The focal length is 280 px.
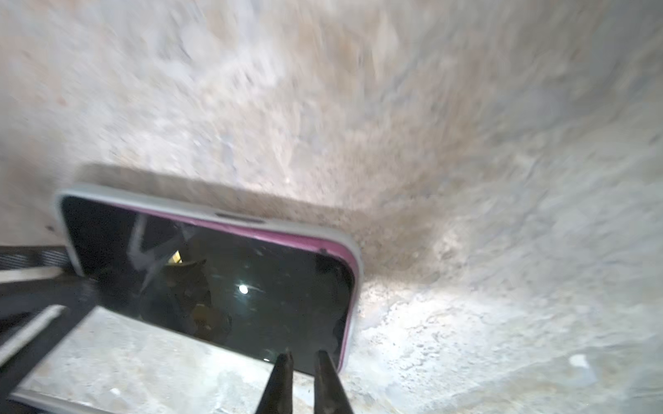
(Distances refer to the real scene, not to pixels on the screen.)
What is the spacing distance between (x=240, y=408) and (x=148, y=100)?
0.560 ft

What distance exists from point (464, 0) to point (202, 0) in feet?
0.286

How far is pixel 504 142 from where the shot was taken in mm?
98

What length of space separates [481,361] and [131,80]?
0.188 m

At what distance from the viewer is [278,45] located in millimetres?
99

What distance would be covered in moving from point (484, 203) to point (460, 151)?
2.0 cm

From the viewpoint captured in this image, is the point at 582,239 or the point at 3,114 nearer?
the point at 582,239

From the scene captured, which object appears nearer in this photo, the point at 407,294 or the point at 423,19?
the point at 423,19

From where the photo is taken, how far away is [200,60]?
0.104 metres

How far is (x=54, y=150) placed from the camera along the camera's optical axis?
12.8 centimetres

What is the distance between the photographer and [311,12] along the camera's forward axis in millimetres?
94

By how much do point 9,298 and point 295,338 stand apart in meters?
0.120

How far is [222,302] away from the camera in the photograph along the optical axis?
0.126 metres

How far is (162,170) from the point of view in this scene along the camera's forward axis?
0.122m

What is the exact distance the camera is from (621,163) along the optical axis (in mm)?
95

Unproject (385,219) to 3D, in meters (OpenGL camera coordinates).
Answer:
(0.020, -0.005, -0.113)

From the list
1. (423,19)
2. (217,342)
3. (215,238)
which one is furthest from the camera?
(217,342)

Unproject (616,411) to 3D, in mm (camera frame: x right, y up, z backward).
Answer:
(111, -75, -124)

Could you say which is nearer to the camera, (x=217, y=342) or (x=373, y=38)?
(x=373, y=38)

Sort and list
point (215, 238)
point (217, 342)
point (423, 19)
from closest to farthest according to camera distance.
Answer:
point (423, 19) → point (215, 238) → point (217, 342)

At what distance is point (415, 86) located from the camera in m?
0.097

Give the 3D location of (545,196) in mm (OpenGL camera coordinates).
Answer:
(69, 3, -102)

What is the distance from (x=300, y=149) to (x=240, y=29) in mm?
46
